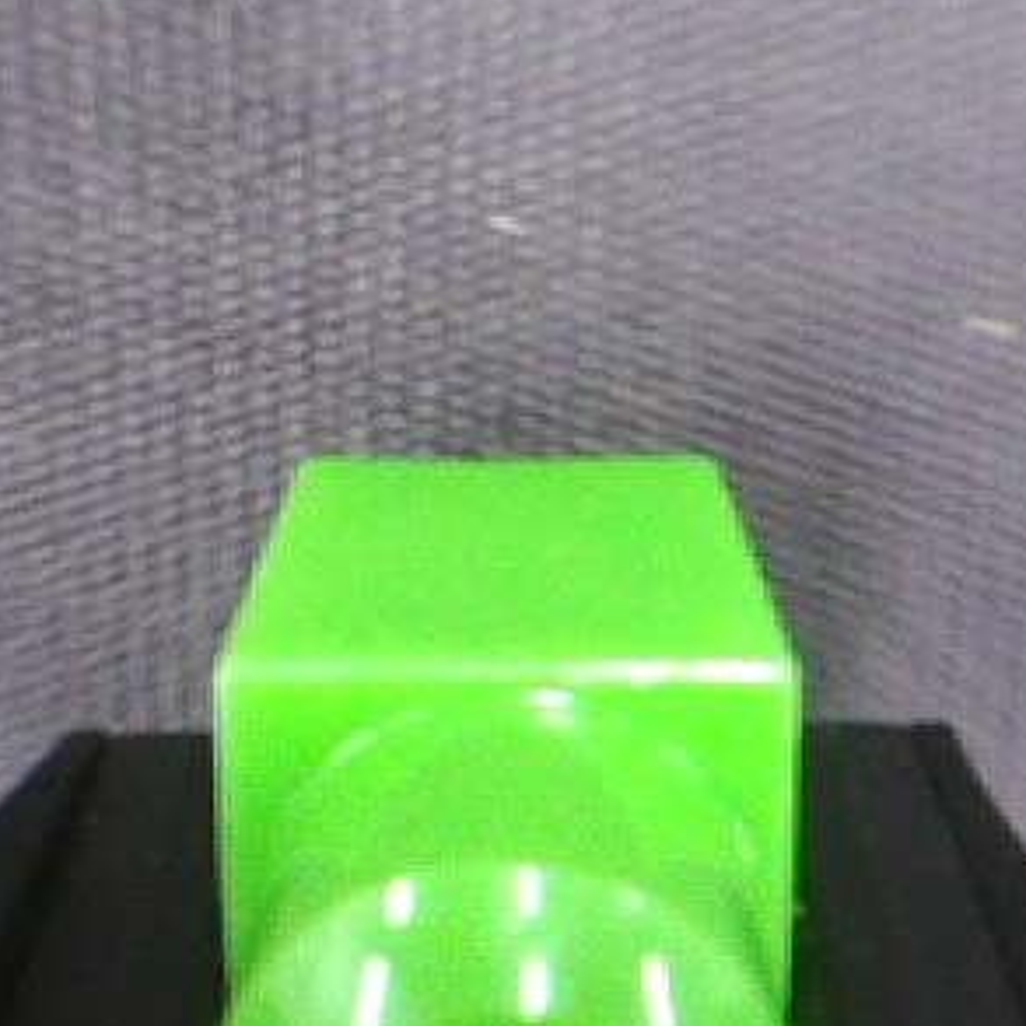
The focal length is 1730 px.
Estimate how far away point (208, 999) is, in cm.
8.7
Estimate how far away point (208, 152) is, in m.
0.129
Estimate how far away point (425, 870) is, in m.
0.082
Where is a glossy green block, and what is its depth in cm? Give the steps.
Location: (505, 691)
Edge pixels: (222, 864), (789, 864)
Span in pixels = 789 − 222 = 567 px
True span ≈ 3.0 cm
Distance from the camera = focal length × true span ÷ span in pixels = 1730 × 3.0 ÷ 567 = 9.2 cm
